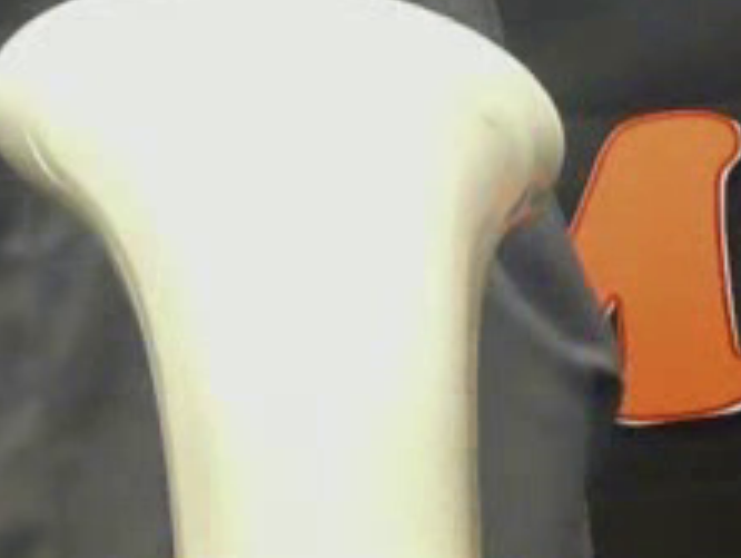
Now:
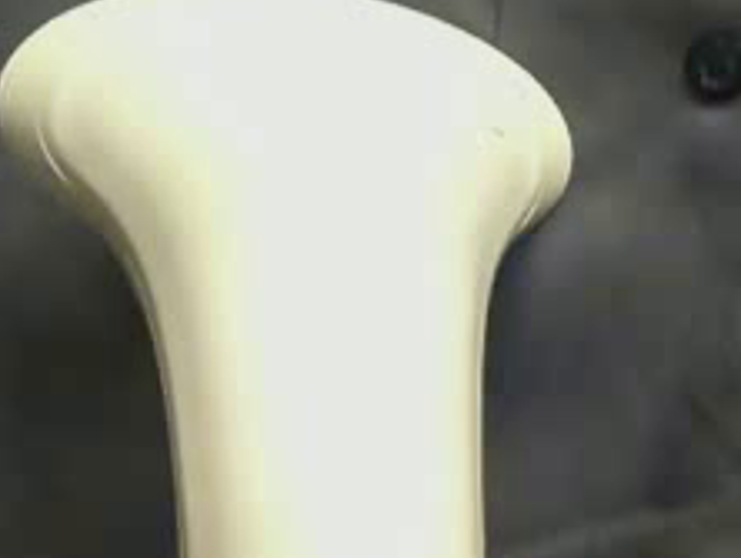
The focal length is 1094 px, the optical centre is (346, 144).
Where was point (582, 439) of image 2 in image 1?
out of view
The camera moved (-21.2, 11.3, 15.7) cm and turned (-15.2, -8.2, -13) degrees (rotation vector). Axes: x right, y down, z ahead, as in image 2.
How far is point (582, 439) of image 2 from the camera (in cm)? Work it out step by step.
Same point in image 1: out of view, so can't triangulate
Depth ≈ 24.6 cm
